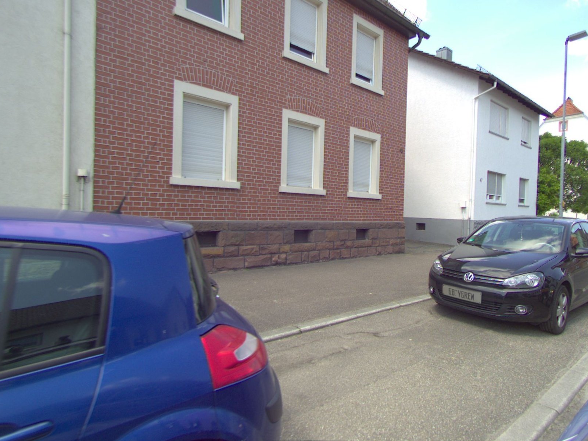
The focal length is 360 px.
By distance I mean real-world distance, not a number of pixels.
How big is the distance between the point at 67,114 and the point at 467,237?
21.8 ft

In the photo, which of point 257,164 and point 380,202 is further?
point 380,202

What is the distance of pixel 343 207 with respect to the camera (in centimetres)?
975

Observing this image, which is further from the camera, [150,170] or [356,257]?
[356,257]

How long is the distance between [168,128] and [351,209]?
5.20m

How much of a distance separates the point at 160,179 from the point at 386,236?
6.85 metres

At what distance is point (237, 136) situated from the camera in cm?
762

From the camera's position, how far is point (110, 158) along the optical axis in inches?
241

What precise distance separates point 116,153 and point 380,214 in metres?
7.28

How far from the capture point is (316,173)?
922 centimetres

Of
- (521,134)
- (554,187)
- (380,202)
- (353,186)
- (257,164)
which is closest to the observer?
(257,164)

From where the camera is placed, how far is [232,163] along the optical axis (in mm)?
7583

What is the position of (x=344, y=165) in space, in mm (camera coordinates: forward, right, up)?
(9711, 1350, 1424)

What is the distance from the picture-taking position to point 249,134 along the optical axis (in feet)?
25.7

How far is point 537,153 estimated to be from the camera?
1926 cm

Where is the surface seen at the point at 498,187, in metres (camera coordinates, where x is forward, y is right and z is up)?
(16.61, 9.58, 1.47)

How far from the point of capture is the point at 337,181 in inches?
377

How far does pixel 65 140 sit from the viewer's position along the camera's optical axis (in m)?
5.68

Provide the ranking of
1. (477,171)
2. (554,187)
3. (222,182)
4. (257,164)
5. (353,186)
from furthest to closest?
1. (554,187)
2. (477,171)
3. (353,186)
4. (257,164)
5. (222,182)

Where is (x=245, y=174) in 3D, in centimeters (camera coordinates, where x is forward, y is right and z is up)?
(777, -102, 93)

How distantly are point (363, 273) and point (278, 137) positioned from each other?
3462 millimetres

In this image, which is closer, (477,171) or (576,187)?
(477,171)

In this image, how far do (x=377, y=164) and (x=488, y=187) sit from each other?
26.2 feet
